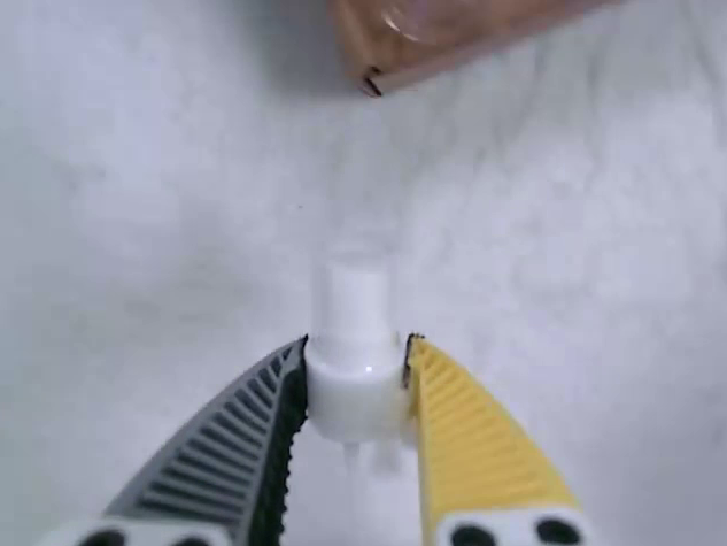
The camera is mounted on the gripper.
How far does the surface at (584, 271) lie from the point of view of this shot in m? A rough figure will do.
0.19
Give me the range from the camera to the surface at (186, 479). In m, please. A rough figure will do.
0.09
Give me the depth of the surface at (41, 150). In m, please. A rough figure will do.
0.20
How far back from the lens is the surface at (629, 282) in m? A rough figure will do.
0.19
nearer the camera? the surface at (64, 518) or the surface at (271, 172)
surface at (271, 172)
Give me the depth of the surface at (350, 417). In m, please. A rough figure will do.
0.11
